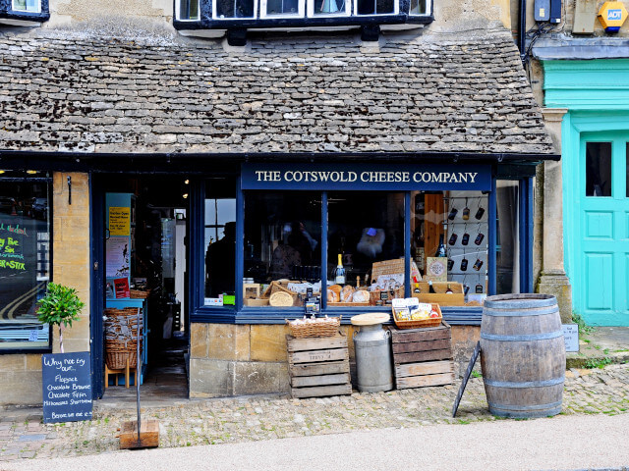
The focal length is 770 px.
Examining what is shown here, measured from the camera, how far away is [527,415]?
23.6 feet

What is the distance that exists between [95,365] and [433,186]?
4.62m

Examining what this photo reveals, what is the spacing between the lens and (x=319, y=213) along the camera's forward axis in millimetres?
9367

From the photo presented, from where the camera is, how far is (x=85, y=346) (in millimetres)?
8984

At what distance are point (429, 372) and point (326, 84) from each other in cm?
376

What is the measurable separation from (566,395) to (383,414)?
6.61 feet

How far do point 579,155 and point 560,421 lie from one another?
4.99 m

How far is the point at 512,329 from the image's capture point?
7.18m

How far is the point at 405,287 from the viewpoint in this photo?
9.38 meters

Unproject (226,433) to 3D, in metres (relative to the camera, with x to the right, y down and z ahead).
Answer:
(-0.85, 1.92, 7.43)

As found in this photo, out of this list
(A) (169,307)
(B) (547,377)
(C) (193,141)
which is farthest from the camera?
(A) (169,307)

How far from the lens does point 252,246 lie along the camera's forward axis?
30.8 ft

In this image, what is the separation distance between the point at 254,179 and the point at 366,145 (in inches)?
55.2

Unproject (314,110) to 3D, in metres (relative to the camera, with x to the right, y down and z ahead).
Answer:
(0.01, -1.51, 9.25)

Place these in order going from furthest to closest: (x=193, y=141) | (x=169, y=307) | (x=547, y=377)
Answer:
1. (x=169, y=307)
2. (x=193, y=141)
3. (x=547, y=377)

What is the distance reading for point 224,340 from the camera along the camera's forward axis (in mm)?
9195

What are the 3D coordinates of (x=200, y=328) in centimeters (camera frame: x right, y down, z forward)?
(-138, 112, 925)

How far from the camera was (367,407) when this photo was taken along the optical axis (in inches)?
321

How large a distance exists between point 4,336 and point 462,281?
18.3ft

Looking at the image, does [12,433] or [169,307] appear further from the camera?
[169,307]

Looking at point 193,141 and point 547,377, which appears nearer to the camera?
point 547,377

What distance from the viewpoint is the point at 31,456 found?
6914 millimetres
